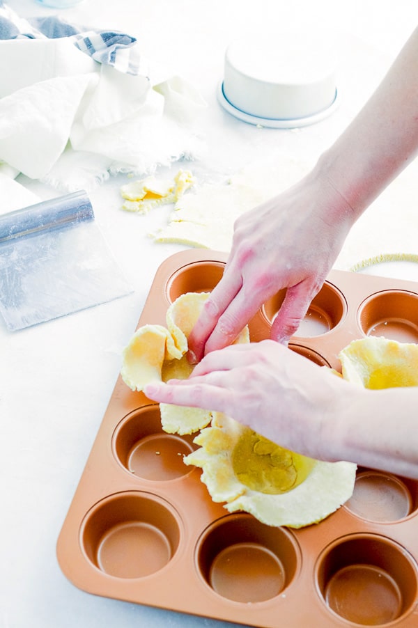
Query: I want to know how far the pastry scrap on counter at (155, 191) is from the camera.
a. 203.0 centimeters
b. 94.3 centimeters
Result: b
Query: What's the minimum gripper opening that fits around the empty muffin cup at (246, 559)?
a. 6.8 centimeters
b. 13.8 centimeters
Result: a
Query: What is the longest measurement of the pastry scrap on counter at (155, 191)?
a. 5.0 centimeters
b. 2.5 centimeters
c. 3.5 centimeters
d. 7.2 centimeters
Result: d
